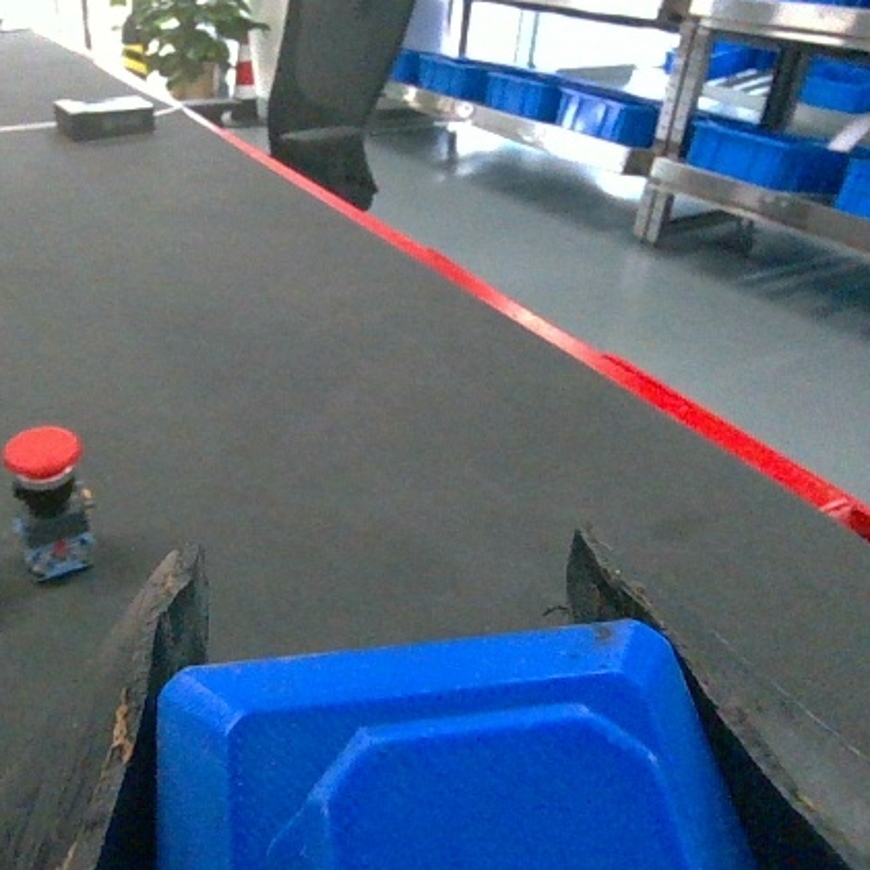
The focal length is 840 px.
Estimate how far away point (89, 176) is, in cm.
110.0
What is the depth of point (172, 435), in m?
0.580
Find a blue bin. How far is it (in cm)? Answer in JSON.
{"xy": [459, 757], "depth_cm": 6.1}
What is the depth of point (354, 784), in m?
0.060
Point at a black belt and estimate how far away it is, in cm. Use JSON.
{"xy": [313, 395], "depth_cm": 63.6}
